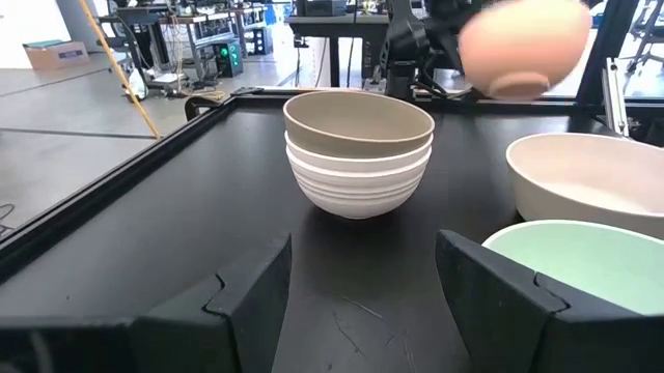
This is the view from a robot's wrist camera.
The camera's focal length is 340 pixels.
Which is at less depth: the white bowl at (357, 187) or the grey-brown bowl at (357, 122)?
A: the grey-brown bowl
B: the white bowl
B
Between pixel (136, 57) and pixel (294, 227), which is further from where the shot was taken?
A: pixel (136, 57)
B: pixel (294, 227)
A
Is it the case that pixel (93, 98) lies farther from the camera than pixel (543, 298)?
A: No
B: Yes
B
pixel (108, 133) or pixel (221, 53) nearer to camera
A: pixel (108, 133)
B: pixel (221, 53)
A
